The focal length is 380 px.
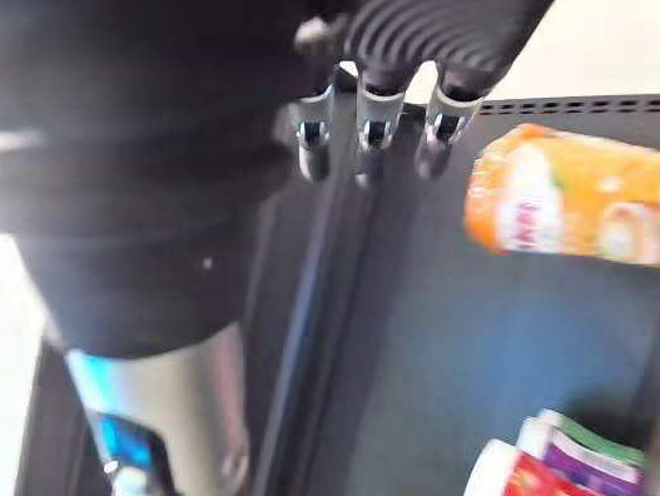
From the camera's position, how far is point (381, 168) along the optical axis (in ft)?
0.555

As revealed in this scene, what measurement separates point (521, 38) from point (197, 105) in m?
0.066

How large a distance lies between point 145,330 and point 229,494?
0.041 m

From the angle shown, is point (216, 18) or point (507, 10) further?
point (507, 10)

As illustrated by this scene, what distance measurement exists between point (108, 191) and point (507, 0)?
0.070 metres

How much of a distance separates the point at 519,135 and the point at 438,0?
0.473 ft

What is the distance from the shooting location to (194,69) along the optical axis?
45 mm

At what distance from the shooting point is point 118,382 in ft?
0.202

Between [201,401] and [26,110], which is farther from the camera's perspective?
[201,401]

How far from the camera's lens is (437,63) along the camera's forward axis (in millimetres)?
92

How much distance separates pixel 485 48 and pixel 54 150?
0.078 meters

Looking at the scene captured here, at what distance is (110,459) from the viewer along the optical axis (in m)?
0.067

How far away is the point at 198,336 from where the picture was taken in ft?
0.211

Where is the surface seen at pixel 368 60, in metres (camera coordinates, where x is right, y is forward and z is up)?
(0.008, 0.081, 0.040)

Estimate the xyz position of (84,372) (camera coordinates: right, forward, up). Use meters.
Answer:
(-0.041, 0.061, -0.021)

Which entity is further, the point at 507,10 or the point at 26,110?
the point at 507,10

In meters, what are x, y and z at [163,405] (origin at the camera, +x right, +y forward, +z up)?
(-0.029, 0.064, -0.027)

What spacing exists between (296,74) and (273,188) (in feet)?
0.057

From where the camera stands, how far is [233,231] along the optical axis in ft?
0.195

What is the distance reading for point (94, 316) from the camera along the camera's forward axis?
2.24 inches

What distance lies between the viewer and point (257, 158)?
0.187 feet
